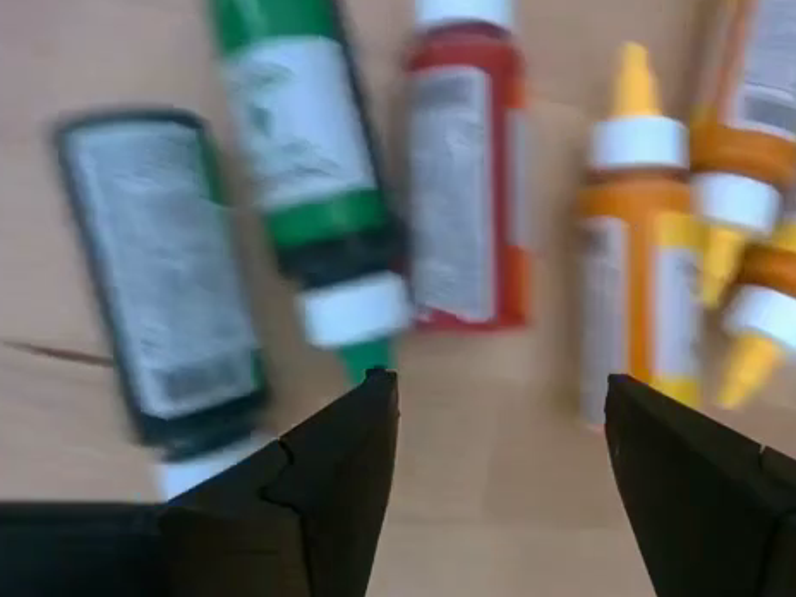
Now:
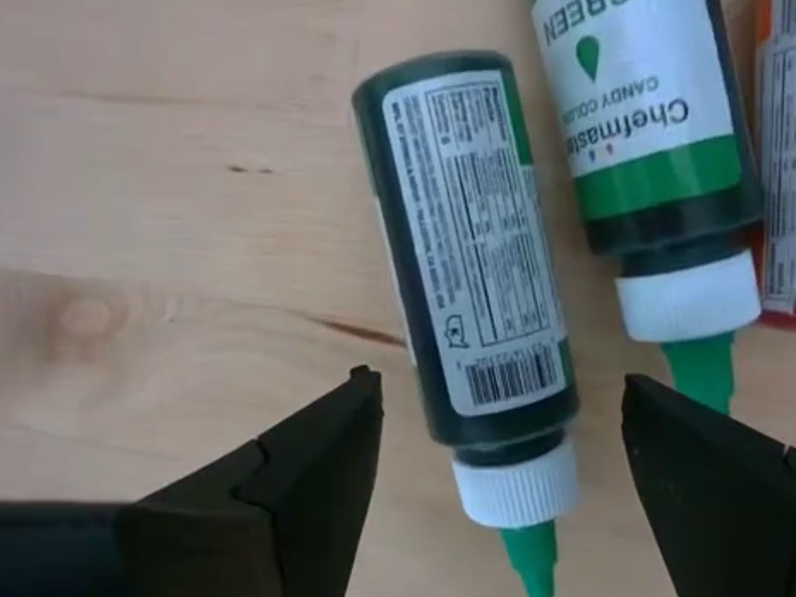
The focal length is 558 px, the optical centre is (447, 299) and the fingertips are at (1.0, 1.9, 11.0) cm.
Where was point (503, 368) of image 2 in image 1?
[195, 373]
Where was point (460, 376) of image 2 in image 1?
[154, 382]
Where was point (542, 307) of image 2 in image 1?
[230, 321]
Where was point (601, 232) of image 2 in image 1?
[282, 258]
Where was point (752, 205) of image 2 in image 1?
[391, 237]
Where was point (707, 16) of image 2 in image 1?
[351, 100]
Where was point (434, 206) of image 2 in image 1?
[126, 235]
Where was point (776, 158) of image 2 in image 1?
[413, 205]
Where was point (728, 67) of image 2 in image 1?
[372, 137]
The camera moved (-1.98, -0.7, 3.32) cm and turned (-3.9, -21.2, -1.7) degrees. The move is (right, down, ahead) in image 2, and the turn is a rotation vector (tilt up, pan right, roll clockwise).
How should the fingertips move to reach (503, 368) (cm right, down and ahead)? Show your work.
Match in image 1: (195, 373)
Lens distortion: small
Corrected for the turn = (195, 373) rotated by (3.9, 21.2, 1.7) degrees = (416, 326)
Parallax in x = 416 - 503 = -87 px
Pixels from centre = 416 - 447 = -31 px
Depth = (focal length × move right - pixels from centre × move ahead) / parallax = (558 × (-1.98) - (-31) × 3.32) / (-87) = (-1104.84 - (-102.92)) / (-87) = -1001.92 / (-87) = 11.5 cm
Right of the camera = (x - centre x) × depth / focal length = (503 - 447) × 11.5 / 558 = 1.2 cm
Down from the camera = (y - centre y) × depth / focal length = (368 - 299) × 11.5 / 558 = 1.4 cm
Offset = (right, down, depth) - fingertips = (1.2, 1.4, 11.5) - (1.0, 1.9, 11.0) = (0.2, -0.5, 0.5) cm
Is that point where the fingertips would close? maybe
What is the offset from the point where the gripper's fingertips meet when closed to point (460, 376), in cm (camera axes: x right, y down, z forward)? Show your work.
Match in image 1: (154, 382)
Lens distortion: small
Corrected for the turn = (154, 382) rotated by (3.9, 21.2, 1.7) degrees = (383, 331)
Parallax in x = 383 - 460 = -77 px
Pixels from centre = 383 - 447 = -64 px
Depth = (focal length × move right - pixels from centre × move ahead) / parallax = (558 × (-1.98) - (-64) × 3.32) / (-77) = (-1104.84 - (-212.48)) / (-77) = -892.36 / (-77) = 11.6 cm
Right of the camera = (x - centre x) × depth / focal length = (460 - 447) × 11.6 / 558 = 0.3 cm
Down from the camera = (y - centre y) × depth / focal length = (376 - 299) × 11.6 / 558 = 1.6 cm
Offset = (right, down, depth) - fingertips = (0.3, 1.6, 11.6) - (1.0, 1.9, 11.0) = (-0.7, -0.3, 0.6) cm
Is that point where the fingertips would close? maybe
